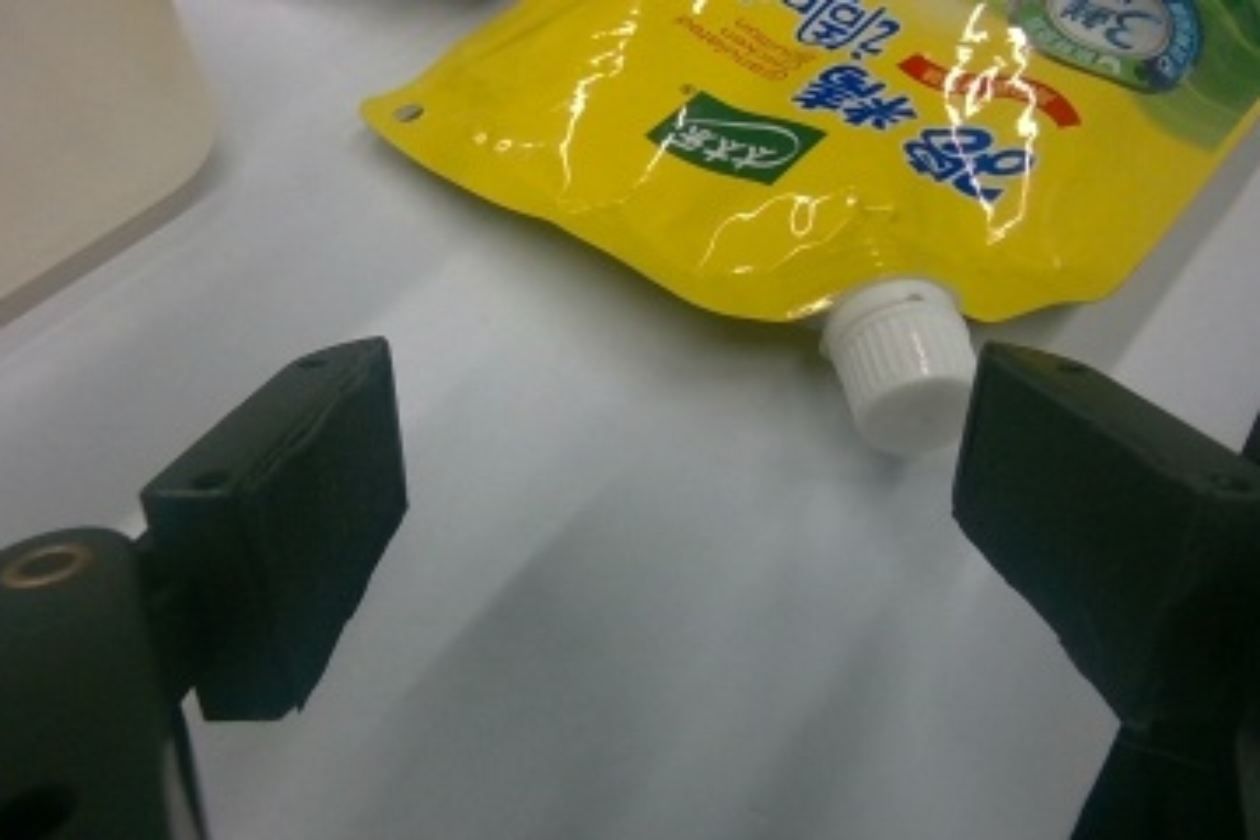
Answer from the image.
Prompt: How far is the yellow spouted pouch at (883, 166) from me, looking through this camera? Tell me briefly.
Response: It's roughly 145 mm from the lens.

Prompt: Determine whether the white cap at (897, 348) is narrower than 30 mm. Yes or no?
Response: Yes

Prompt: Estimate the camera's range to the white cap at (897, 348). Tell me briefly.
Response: It's roughly 112 mm from the lens.

